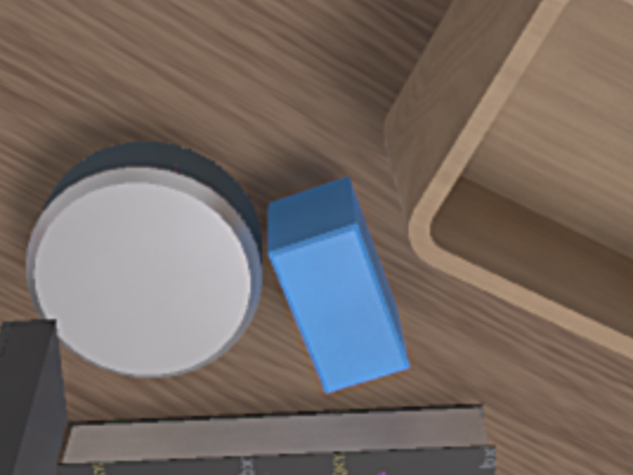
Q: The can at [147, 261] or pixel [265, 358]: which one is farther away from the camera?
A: Pixel [265, 358] is further.
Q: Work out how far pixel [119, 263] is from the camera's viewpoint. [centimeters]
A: Estimated at 37.8 cm.
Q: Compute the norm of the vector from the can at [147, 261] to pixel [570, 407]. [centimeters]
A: Around 19.0 cm, point to point.
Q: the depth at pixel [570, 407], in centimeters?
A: It's roughly 45.2 cm from the lens.
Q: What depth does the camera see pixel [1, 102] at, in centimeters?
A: The camera is 38.8 cm from pixel [1, 102].
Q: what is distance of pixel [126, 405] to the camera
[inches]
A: 17.5 in, roughly.
